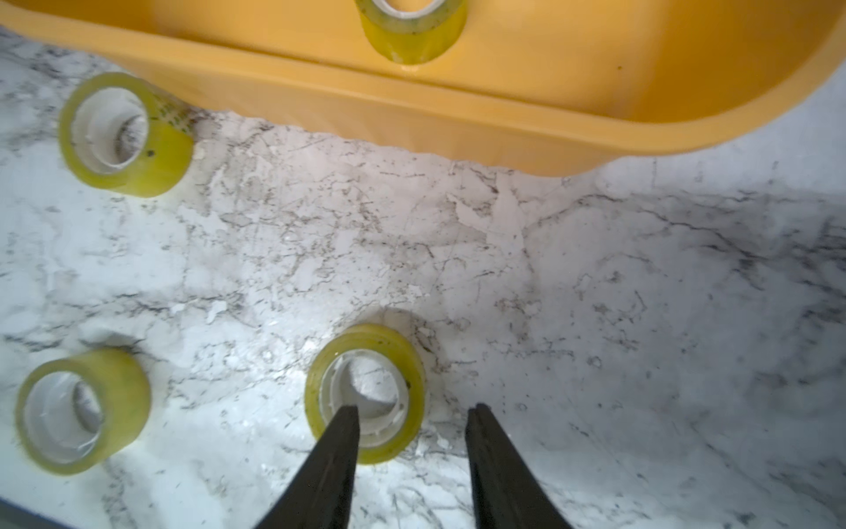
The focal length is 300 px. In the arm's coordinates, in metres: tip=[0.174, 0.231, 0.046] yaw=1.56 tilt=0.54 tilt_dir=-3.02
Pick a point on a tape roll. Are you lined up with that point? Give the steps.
Tape roll: at (366, 348)
Where the gripper would land: (420, 399)
Error right in the picture ≈ -0.022 m
Error up in the picture ≈ 0.018 m
Picture right, in the arm's axes = (cos(yaw), sin(yaw)) = (cos(1.56), sin(1.56)) = (0.011, 1.000)
Picture up, in the arm's axes = (-sin(yaw), cos(yaw)) = (-1.000, 0.011)
Move = error right * picture right + error up * picture up = -0.022 * (0.011, 1.000) + 0.018 * (-1.000, 0.011) = (-0.018, -0.022) m
New position = tip + move = (0.174, 0.231) + (-0.018, -0.022) = (0.156, 0.209) m
Length of the move = sqrt((-0.018)^2 + (-0.022)^2) = 0.028 m
Lined up (within 0.02 m)? 0.028 >= 0.02, so no
